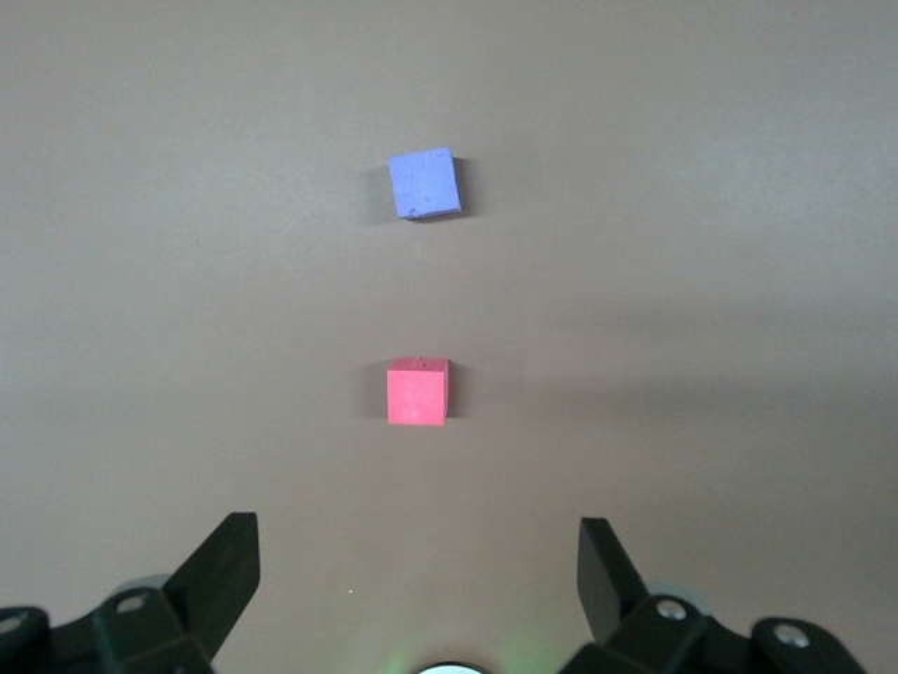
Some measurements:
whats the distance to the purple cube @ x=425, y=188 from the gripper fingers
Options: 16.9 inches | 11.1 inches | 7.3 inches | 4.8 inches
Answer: 16.9 inches
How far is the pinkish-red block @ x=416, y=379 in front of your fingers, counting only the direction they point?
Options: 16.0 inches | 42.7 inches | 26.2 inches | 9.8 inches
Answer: 16.0 inches
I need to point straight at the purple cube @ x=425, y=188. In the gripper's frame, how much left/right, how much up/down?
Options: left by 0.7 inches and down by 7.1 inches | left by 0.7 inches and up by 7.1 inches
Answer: left by 0.7 inches and up by 7.1 inches
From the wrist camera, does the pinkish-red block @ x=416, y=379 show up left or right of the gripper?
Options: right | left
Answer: left
